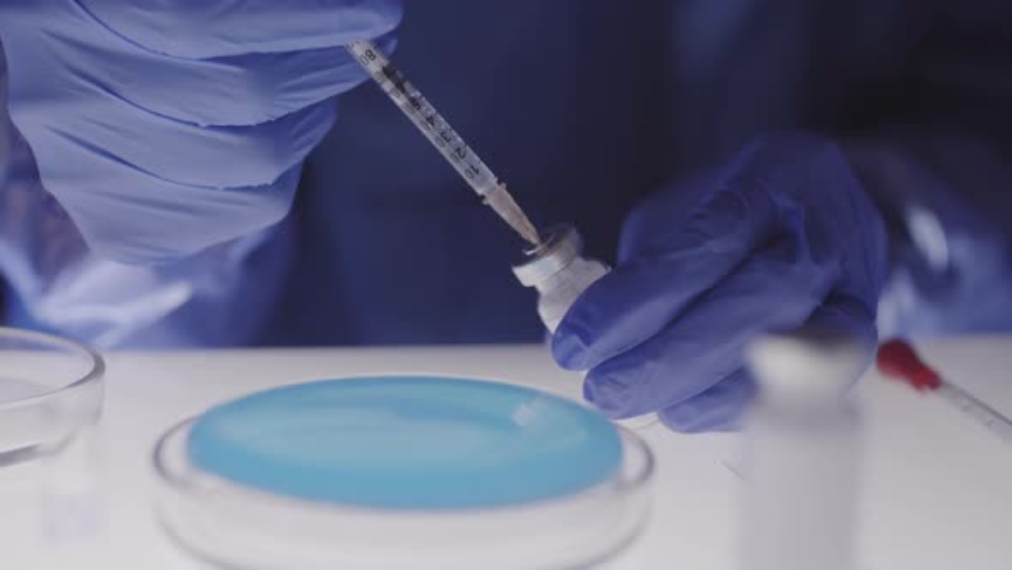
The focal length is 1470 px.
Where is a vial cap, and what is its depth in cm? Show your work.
Location: (549, 254)
Endpoints: (520, 282), (577, 232)
Size in the image = sqrt((577 - 520)^2 + (282 - 232)^2) = 76 px
True size: about 1.9 cm
Depth = focal length * true size / size in the image = 1470 * 1.9 / 76 = 36.8 cm
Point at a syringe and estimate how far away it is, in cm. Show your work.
Location: (443, 138)
Endpoints: (355, 42), (539, 244)
Size in the image = sqrt((539 - 355)^2 + (244 - 42)^2) = 273 px
True size: about 7.5 cm
Depth = focal length * true size / size in the image = 1470 * 7.5 / 273 = 40.4 cm
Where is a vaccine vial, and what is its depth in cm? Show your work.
Location: (565, 285)
Endpoints: (542, 232), (637, 430)
Size in the image = sqrt((637 - 542)^2 + (430 - 232)^2) = 220 px
True size: about 5.4 cm
Depth = focal length * true size / size in the image = 1470 * 5.4 / 220 = 36.1 cm
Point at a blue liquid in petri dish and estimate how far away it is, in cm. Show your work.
Location: (407, 442)
Endpoints: (187, 442), (620, 448)
Size in the image = sqrt((620 - 187)^2 + (448 - 442)^2) = 433 px
True size: about 8.6 cm
Depth = focal length * true size / size in the image = 1470 * 8.6 / 433 = 29.2 cm
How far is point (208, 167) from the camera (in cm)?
42.0
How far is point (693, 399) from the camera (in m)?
0.373
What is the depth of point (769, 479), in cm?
23.7
